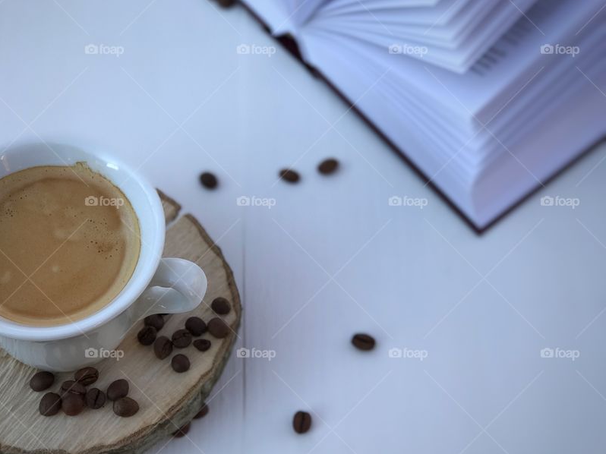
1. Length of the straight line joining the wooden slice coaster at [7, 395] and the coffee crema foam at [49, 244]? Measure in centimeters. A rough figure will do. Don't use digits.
Six centimetres.
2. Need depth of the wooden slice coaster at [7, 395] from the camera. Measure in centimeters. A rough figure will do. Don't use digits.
Forty-two centimetres.
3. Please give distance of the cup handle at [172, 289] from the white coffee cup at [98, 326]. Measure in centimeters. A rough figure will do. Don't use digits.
Four centimetres.
